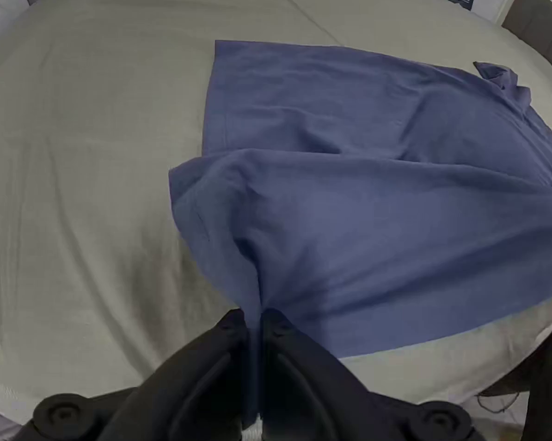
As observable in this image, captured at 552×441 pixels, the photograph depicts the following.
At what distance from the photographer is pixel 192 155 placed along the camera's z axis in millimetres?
198

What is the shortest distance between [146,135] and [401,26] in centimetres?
49.4

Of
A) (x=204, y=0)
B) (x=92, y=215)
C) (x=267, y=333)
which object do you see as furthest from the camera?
(x=204, y=0)

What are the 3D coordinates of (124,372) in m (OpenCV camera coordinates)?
(-0.093, 0.099, 0.130)

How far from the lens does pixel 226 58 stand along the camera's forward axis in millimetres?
248

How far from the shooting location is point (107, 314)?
143mm

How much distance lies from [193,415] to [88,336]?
5.20 inches

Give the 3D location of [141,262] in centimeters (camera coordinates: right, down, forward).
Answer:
(-9.0, 3.0, 16.1)

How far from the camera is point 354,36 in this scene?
315mm

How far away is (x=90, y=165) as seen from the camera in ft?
0.609

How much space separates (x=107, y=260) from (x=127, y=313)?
0.041 meters

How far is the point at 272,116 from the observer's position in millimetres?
214

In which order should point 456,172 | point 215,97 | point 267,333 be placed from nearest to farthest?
point 267,333
point 456,172
point 215,97

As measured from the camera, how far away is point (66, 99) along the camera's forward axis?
215mm

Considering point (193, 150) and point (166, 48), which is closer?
point (193, 150)

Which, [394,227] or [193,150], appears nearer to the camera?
[394,227]

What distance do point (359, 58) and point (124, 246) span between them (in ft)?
1.029

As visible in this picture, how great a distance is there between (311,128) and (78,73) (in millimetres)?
304

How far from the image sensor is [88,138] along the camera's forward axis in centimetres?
19.6

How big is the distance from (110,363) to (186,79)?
0.264 metres

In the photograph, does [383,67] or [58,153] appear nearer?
[58,153]

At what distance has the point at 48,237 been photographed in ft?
0.513

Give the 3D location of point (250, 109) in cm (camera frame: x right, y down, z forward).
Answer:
(-2.2, -9.8, 21.8)
